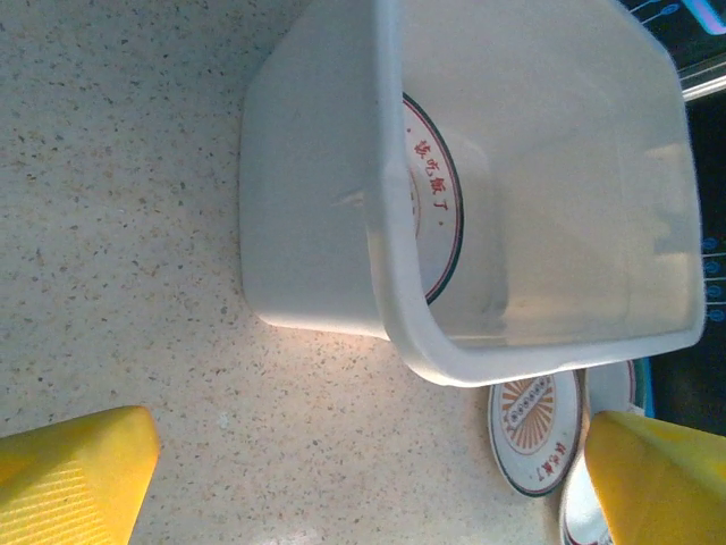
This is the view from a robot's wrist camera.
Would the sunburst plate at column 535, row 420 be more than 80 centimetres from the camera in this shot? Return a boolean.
False
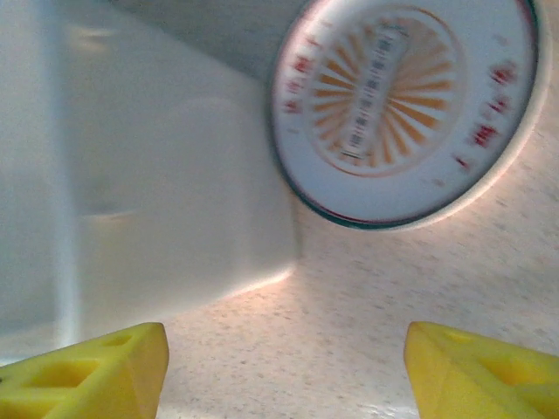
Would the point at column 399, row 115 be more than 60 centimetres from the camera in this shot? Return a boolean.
False
